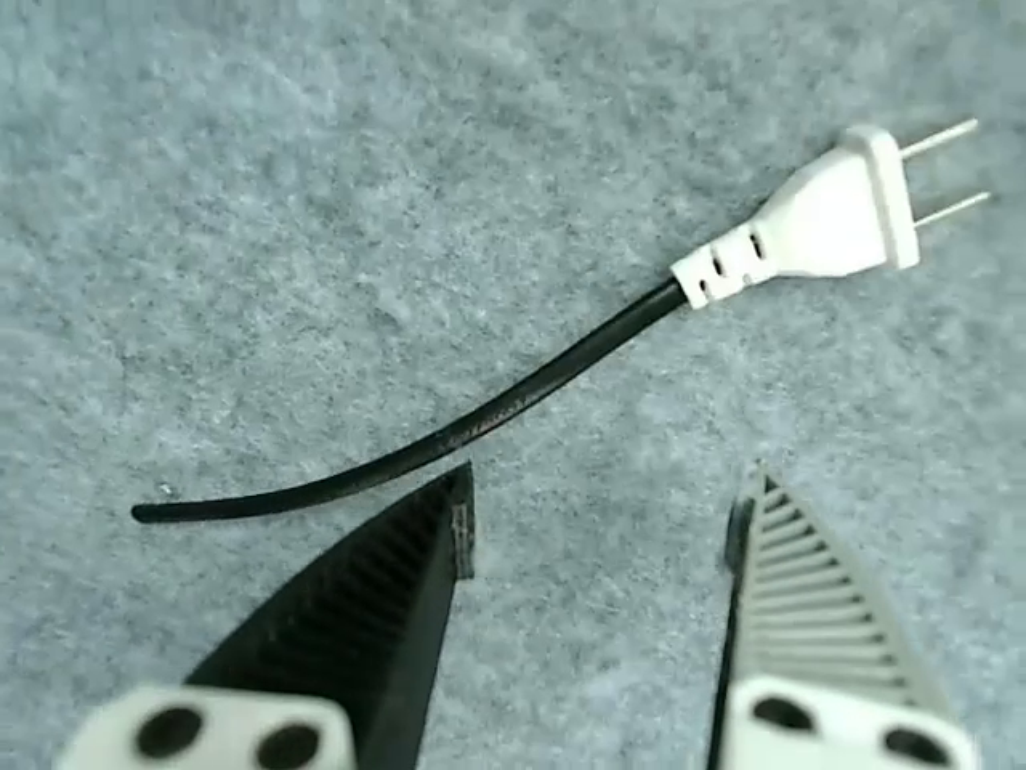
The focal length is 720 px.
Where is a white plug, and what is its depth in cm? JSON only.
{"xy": [839, 217], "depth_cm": 12.1}
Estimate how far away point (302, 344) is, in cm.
14.4
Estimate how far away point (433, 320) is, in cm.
14.1
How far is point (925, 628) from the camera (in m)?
0.173
